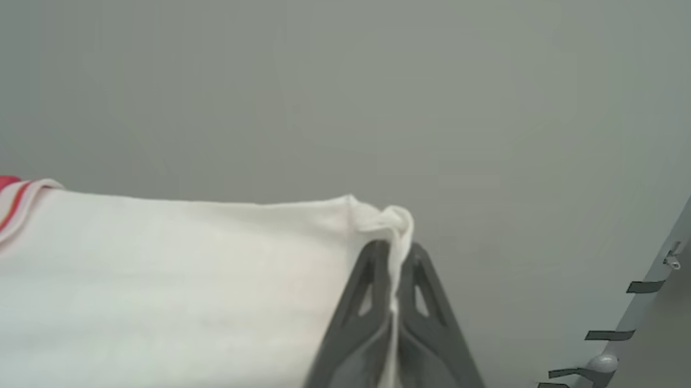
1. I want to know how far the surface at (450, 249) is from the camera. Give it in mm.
525 millimeters.
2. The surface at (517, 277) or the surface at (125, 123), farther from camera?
The surface at (517, 277).
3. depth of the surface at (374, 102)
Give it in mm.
422 millimeters.
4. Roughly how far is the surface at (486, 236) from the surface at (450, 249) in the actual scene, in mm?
43 millimeters.
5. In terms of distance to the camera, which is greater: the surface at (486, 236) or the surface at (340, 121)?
The surface at (486, 236).
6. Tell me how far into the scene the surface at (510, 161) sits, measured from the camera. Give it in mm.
464 millimeters.
